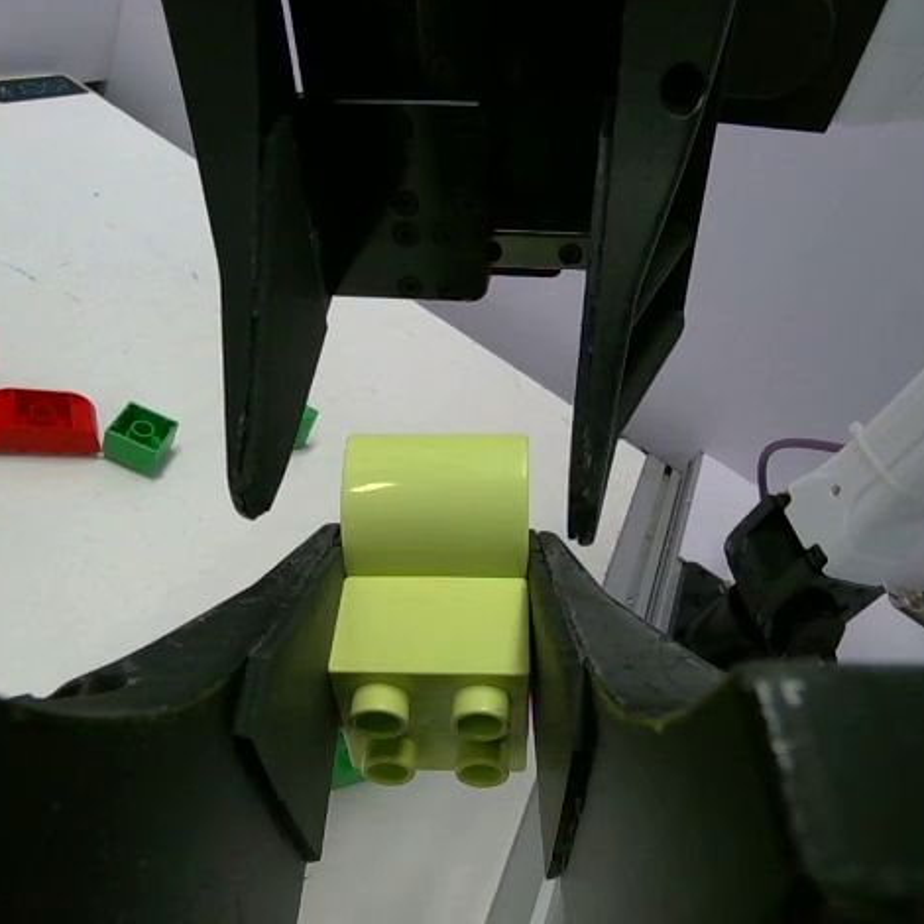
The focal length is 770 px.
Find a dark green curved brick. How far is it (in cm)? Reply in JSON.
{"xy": [138, 437], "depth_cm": 45.7}
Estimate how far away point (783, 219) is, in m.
0.66
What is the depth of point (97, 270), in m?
0.58
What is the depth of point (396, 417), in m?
0.61
